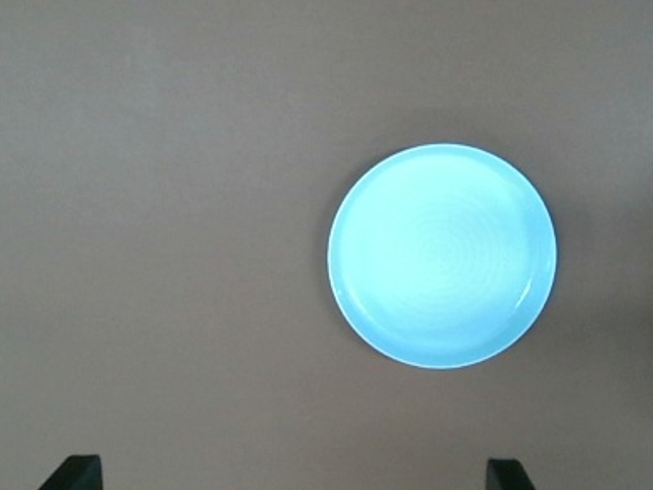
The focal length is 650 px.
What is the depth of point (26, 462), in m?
0.590
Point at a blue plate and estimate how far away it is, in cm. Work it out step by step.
Pixel: (442, 240)
Endpoints: (328, 256), (554, 256)
Size in the image = 554 - 328 = 226 px
True size ~ 18.4 cm
Distance from the camera = focal length * true size / size in the image = 650 * 18.4 / 226 = 52.9 cm
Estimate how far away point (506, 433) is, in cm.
56.5
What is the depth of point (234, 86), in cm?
53.5
